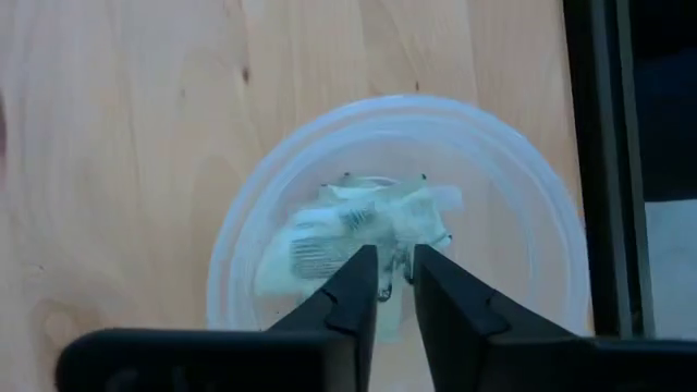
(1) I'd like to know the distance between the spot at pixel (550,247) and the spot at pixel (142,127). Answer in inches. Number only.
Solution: 7.2
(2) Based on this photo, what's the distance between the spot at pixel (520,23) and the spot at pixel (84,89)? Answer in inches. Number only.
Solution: 7.2
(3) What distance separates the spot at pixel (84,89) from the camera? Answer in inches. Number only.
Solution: 5.2
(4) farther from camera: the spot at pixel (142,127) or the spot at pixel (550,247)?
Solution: spot at pixel (550,247)
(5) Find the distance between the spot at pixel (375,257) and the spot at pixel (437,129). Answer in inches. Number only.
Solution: 3.1
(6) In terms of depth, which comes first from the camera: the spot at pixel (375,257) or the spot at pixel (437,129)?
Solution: spot at pixel (375,257)
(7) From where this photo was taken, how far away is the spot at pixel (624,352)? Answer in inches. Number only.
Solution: 1.3
